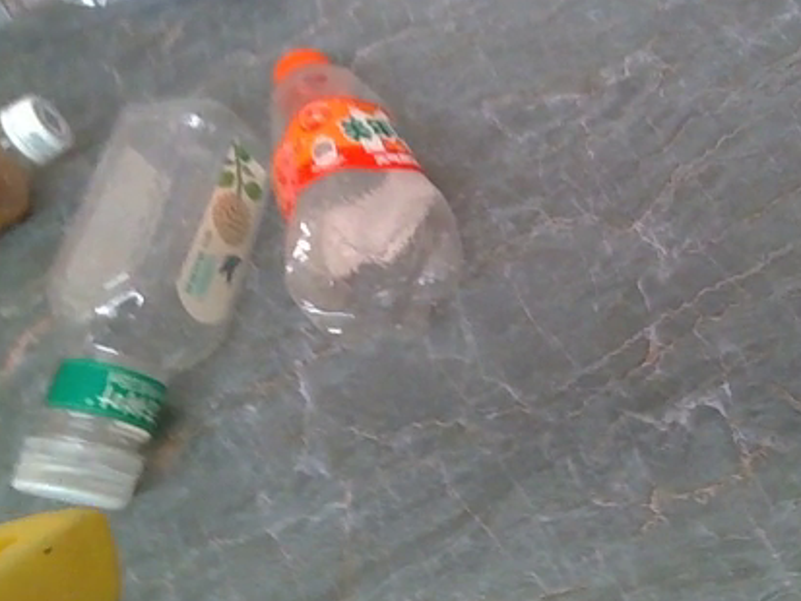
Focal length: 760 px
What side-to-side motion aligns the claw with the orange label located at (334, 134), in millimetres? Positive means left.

59

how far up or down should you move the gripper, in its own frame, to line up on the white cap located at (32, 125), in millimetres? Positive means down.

30

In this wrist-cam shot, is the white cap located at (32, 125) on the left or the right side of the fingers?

left

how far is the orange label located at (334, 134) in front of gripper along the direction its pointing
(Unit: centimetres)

20.7

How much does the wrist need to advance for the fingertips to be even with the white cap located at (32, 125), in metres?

0.292

